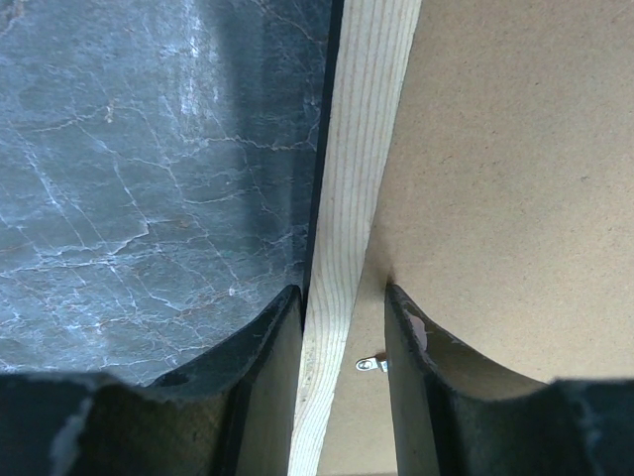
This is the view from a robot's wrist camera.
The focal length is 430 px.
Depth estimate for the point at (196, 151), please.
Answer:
12.3 cm.
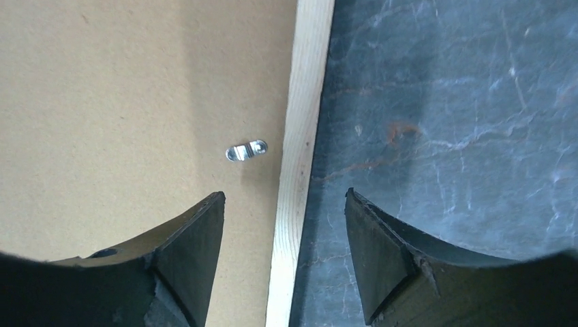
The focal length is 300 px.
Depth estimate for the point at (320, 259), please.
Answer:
19.1 cm.
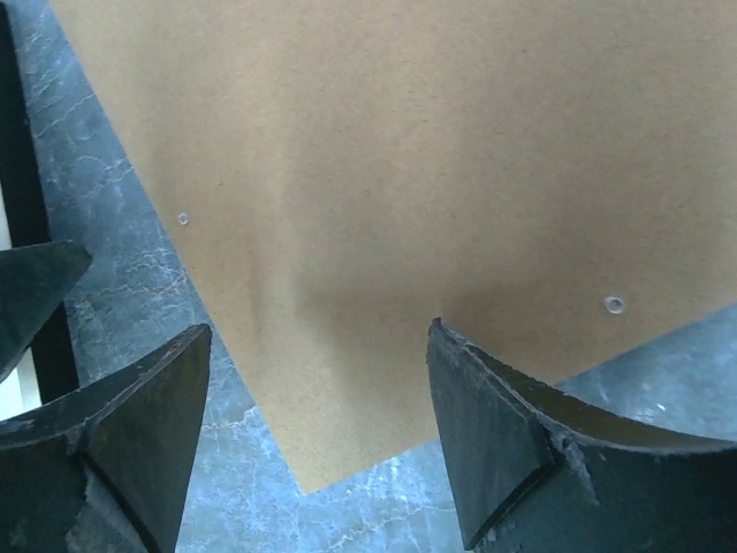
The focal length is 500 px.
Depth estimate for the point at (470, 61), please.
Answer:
14.9 cm.
